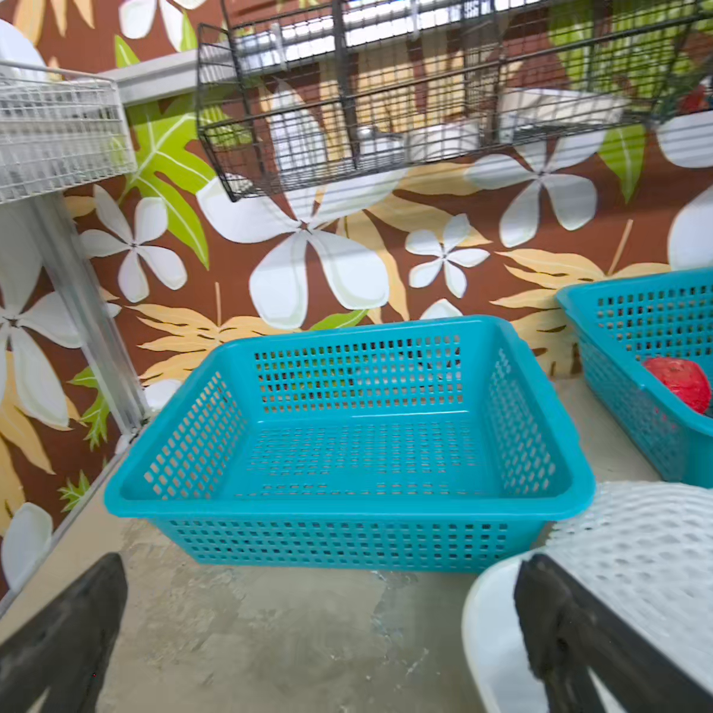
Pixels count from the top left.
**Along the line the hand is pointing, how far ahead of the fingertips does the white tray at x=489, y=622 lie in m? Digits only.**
0.082

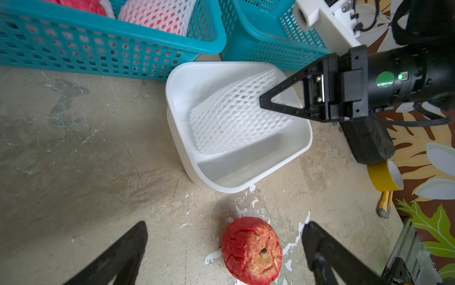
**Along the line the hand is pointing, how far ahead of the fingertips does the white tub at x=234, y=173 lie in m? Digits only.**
0.147

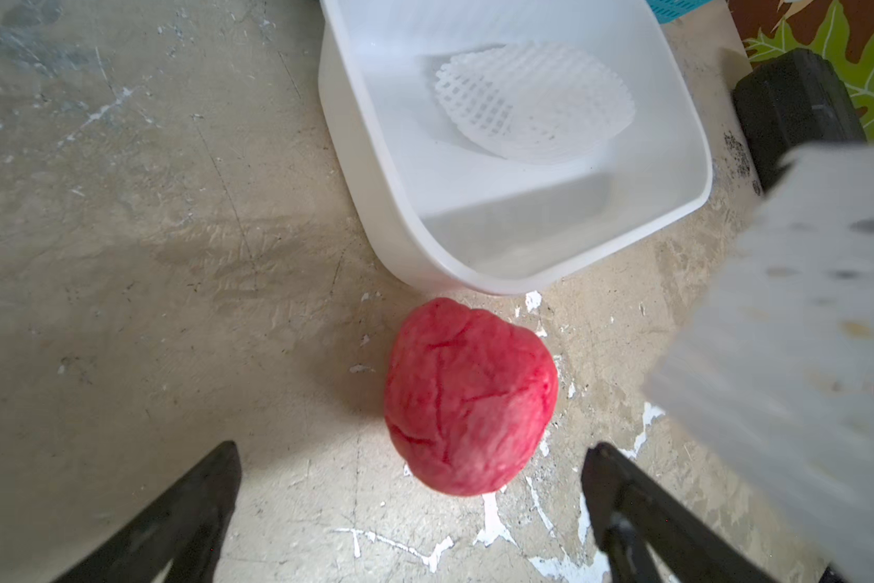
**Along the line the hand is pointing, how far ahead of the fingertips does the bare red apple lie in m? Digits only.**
0.027

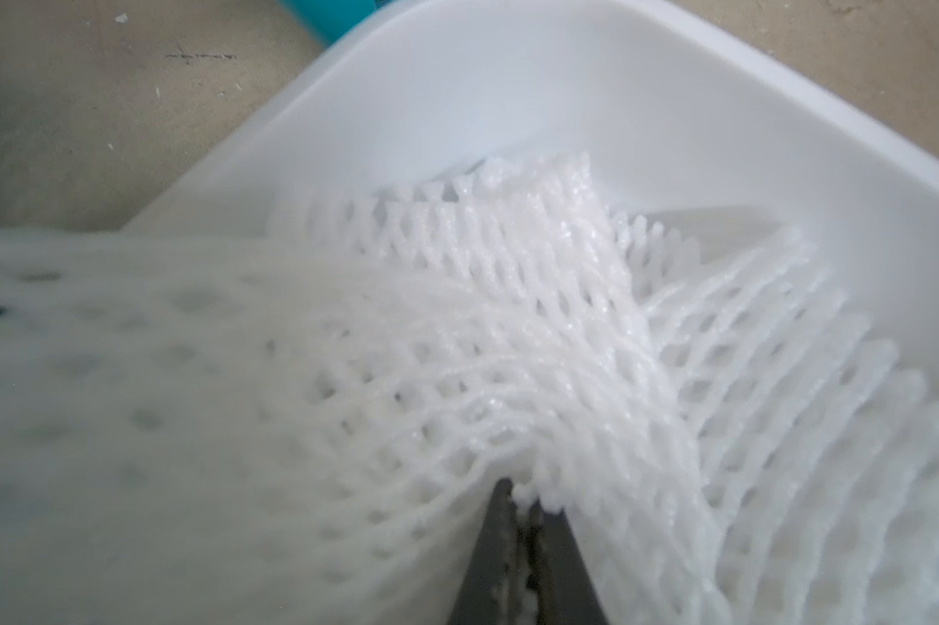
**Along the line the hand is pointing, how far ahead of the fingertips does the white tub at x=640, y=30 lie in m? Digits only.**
0.040

